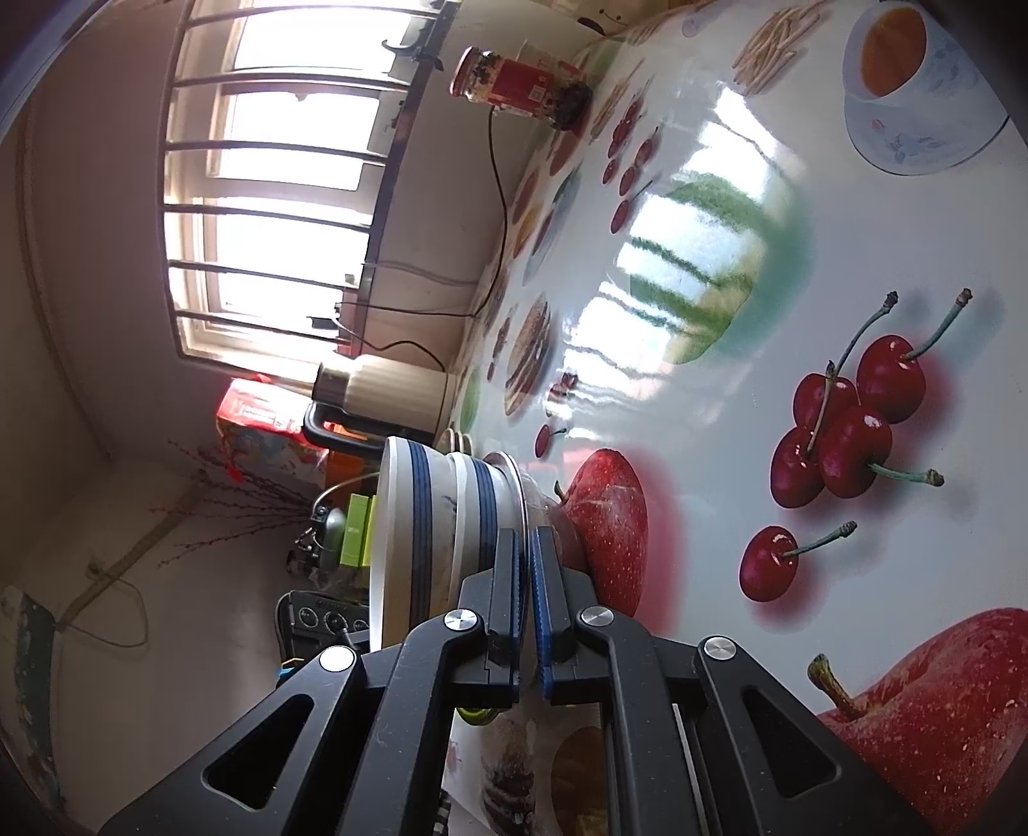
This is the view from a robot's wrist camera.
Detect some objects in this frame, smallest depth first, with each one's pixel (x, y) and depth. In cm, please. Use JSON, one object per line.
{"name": "white blue striped bowl", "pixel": [412, 533], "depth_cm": 11.5}
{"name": "white blue striped bowl", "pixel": [485, 506], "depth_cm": 13.4}
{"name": "white electric kettle", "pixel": [360, 402], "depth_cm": 60.5}
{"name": "green box", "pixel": [352, 551], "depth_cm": 71.7}

